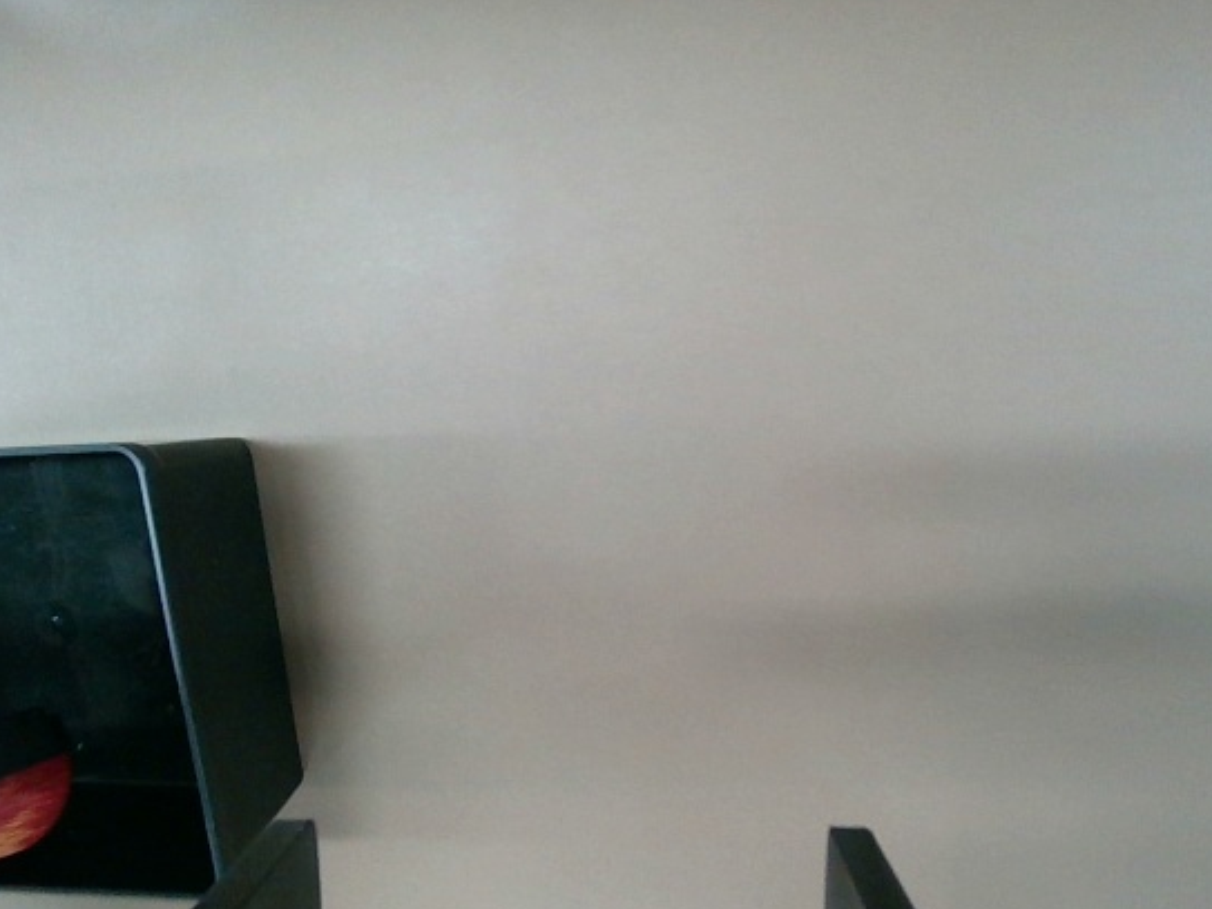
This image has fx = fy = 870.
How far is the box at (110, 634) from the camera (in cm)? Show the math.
True size ≈ 24.6 cm
Edge pixels: (110, 445), (110, 890)
Size in pixels = 890 − 445 = 445 px
Distance from the camera = focal length × true size ÷ size in pixels = 870 × 24.6 ÷ 445 = 48.1 cm
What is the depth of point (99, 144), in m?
0.47
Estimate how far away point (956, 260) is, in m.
0.42
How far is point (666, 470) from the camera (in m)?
0.46
